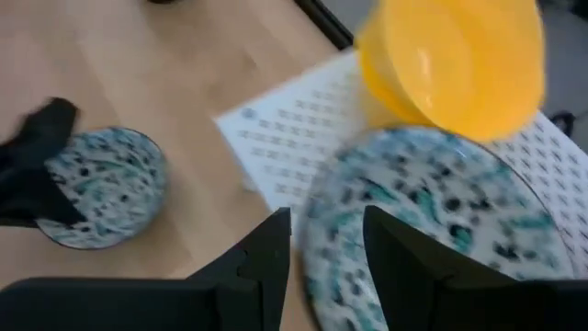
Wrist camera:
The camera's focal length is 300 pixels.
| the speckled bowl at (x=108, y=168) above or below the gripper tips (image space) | Above. |
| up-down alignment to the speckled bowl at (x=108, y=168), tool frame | Down: 5 centimeters. |
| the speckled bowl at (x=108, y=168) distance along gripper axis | 19 centimeters. |
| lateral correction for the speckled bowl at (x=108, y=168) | Left. |
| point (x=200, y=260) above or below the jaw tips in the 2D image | Below. |
